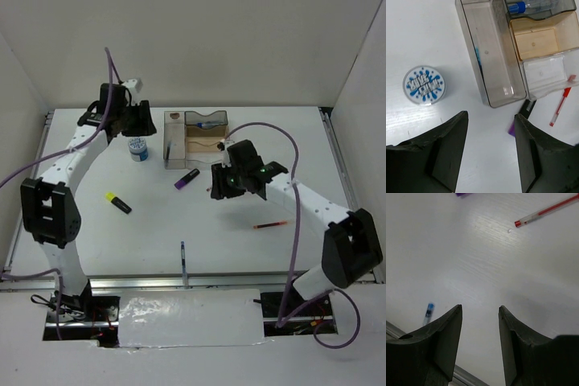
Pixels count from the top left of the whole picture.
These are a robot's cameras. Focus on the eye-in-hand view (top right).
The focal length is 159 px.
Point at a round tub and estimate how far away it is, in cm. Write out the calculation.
Pixel: (423, 84)
Edge pixels: (412, 68), (435, 102)
Span in pixels = sqrt((435 - 412)^2 + (102 - 68)^2) = 41 px
Actual span ≈ 6.1 cm
Distance from the camera = focal length * actual span / span in pixels = 159 * 6.1 / 41 = 23.7 cm
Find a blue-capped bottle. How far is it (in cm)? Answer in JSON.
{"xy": [533, 6], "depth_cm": 35.1}
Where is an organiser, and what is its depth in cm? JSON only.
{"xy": [492, 60], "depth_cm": 35.0}
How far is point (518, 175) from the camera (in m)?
0.37
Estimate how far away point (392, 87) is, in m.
0.29
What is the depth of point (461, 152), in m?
0.13
